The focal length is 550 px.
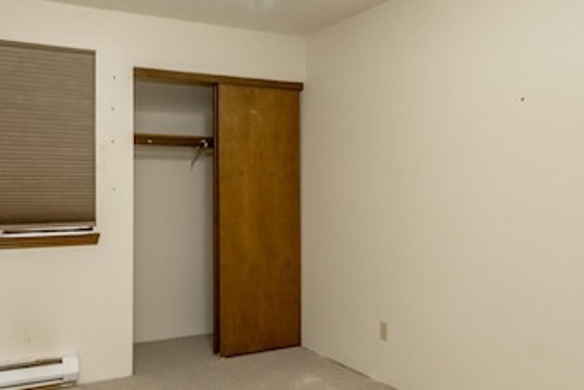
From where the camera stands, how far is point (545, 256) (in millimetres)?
2724

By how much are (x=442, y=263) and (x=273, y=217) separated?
1.40 meters

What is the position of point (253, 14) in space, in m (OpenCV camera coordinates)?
(-0.28, -1.23, 3.71)

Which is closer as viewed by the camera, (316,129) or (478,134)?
(478,134)

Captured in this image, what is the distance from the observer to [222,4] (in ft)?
11.4

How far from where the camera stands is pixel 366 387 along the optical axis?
3.50 metres

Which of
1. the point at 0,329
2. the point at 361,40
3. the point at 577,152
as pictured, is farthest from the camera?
the point at 361,40

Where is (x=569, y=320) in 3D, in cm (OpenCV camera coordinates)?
(122, 56, 263)

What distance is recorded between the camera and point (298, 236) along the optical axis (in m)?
4.32

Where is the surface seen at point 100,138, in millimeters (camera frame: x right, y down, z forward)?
(-1253, -370, 3425)

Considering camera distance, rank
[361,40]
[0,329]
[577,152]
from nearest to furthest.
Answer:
[577,152], [0,329], [361,40]

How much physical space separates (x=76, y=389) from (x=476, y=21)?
313cm

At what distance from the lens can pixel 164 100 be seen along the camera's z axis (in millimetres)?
4330

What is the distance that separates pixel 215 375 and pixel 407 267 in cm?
144

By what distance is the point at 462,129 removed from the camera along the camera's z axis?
10.1 ft

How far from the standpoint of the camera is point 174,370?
3675 millimetres

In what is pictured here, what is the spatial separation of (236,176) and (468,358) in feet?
6.30

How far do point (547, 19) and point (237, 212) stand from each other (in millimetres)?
2246

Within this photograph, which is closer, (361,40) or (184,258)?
(361,40)

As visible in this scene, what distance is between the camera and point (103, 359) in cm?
345

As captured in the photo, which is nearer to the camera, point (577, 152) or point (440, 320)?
point (577, 152)

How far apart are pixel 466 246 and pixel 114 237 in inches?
84.4

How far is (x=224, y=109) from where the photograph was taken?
3.92 m
